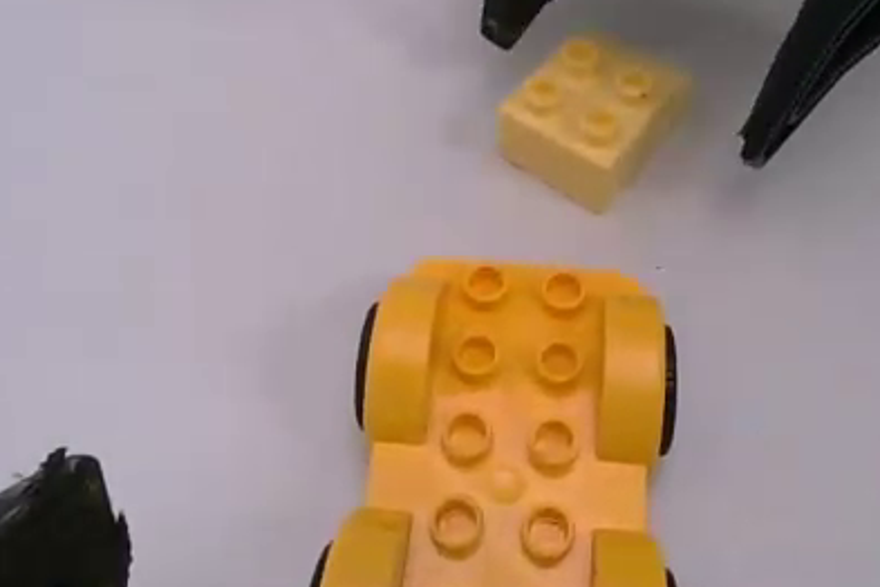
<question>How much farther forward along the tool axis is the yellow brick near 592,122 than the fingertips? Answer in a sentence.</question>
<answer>Along the tool axis, the yellow brick near 592,122 sits beyond the tool tip by 12 cm.</answer>
